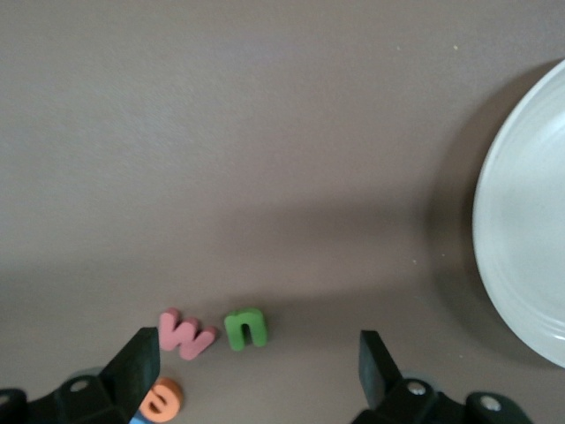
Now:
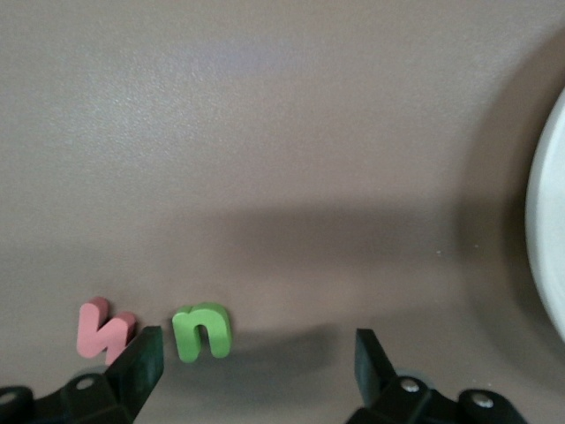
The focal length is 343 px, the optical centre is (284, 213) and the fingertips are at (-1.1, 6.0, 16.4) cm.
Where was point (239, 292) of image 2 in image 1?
[270, 291]
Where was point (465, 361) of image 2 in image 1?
[442, 340]
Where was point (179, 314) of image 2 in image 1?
[229, 316]
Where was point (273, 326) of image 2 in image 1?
[296, 320]
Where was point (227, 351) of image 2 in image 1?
[264, 341]
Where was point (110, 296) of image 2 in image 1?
[179, 306]
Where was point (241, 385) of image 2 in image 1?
[276, 365]
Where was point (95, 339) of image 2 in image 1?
[172, 337]
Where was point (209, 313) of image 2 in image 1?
[250, 315]
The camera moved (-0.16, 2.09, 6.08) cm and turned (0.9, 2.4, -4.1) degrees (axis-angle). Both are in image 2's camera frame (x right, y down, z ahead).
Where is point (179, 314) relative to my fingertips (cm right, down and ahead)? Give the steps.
Match in image 1: (229, 316)
Lens distortion: small
With the camera's turn undone = (229, 316) rotated by (-0.9, -2.4, 4.1) degrees = (206, 318)
Parallax in x = 206 - 179 = 27 px
Pixels from centre = 206 - 284 = -78 px
Depth = (focal length * move right - pixels from centre * move ahead) / parallax = (343 * (-0.16) - (-78) * 6.08) / 27 = (-54.88 - (-474.24)) / 27 = 419.36 / 27 = 15.5 cm
Right of the camera = (x - centre x) * depth / focal length = (179 - 284) * 15.5 / 343 = -4.7 cm
Down from the camera = (y - centre y) * depth / focal length = (314 - 213) * 15.5 / 343 = 4.6 cm
From the fingertips = (right, down, depth) - fingertips = (-4.7, 4.6, 15.5) - (-1.1, 6.0, 16.4) = (-3.6, -1.4, -0.9) cm
Between the fingers? maybe
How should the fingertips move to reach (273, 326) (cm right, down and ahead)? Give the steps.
Match in image 1: (296, 320)
Lens distortion: small
With the camera's turn undone = (296, 320) rotated by (-0.9, -2.4, 4.1) degrees = (274, 326)
Parallax in x = 274 - 273 = 1 px, too small to triangulate
Estimated depth: about 16.1 cm
Right of the camera = (x - centre x) * depth / focal length = (273 - 284) * 16.1 / 343 = -0.5 cm
Down from the camera = (y - centre y) * depth / focal length = (326 - 213) * 16.1 / 343 = 5.3 cm
From the fingertips = (right, down, depth) - fingertips = (-0.5, 5.3, 16.1) - (-1.1, 6.0, 16.4) = (0.6, -0.7, -0.3) cm
Between the fingers? yes
